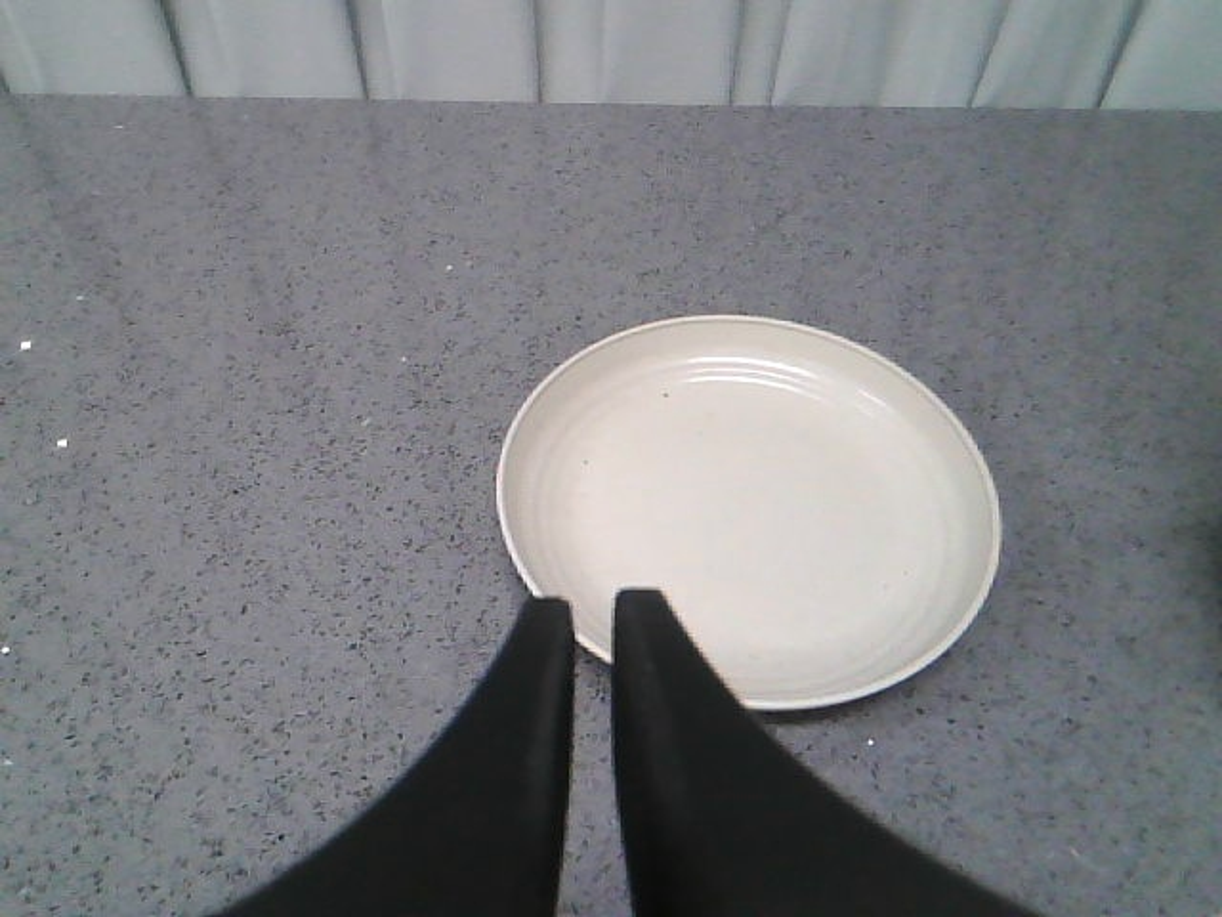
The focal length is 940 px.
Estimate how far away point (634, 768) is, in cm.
9.0
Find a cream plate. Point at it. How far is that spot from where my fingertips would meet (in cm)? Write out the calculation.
Where the fingertips would meet: at (585, 651), depth ≈ 12.0 cm
Cream plate: at (749, 467), depth ≈ 40.8 cm
Ahead = object depth - fingertip depth = 40.8 - 12.0 = 28.8 cm
Right of the fingertips ≈ 7.2 cm
Down from the fingertips ≈ -0.8 cm
Distance = sqrt(ahead^2 + right^2 + down^2) = sqrt(28.8^2 + 7.2^2 + (-0.8)^2) = 29.7 cm
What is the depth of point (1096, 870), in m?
0.30
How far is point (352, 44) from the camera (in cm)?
63.4
